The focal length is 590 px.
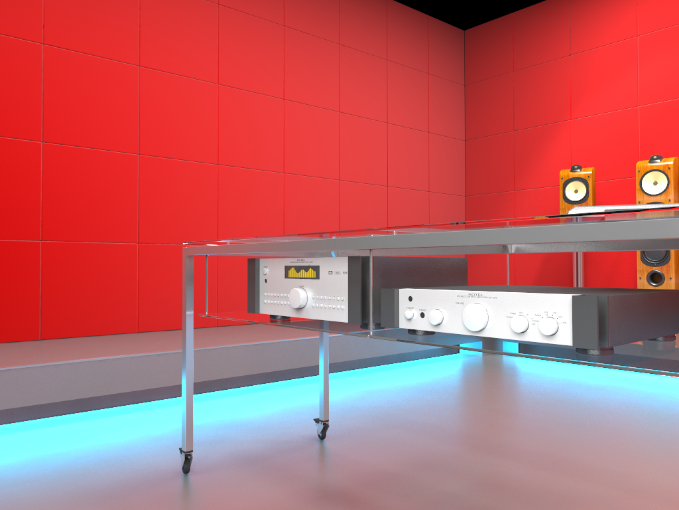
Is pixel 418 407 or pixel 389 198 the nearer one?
pixel 418 407

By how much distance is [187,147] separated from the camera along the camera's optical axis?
3.51m

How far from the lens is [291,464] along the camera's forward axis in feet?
6.03

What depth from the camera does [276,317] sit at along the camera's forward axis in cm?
153

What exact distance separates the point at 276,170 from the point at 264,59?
73 cm

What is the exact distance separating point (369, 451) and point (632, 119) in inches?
134

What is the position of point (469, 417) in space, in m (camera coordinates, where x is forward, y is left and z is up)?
(2.41, -0.53, -0.67)

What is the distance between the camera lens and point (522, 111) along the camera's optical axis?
4854mm

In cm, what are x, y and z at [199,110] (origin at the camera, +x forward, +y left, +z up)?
(356, 85, 87)

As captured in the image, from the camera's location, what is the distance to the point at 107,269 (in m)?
3.18

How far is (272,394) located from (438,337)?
1.89m

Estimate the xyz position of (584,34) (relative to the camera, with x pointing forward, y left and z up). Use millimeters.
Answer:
(4465, -1860, 1669)

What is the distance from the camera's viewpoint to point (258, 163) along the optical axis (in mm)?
3836

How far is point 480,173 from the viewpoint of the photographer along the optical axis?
16.9ft

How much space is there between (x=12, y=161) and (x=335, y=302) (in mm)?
2327

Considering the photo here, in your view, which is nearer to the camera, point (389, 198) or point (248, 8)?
point (248, 8)

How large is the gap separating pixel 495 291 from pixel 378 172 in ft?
11.8

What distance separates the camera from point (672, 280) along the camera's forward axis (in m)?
3.49

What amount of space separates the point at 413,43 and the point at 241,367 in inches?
128

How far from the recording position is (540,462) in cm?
185

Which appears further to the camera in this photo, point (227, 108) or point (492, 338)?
point (227, 108)

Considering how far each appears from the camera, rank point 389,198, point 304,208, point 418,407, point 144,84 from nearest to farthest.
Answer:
point 418,407 → point 144,84 → point 304,208 → point 389,198

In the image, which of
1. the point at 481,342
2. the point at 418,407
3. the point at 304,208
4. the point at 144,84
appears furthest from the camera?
the point at 304,208
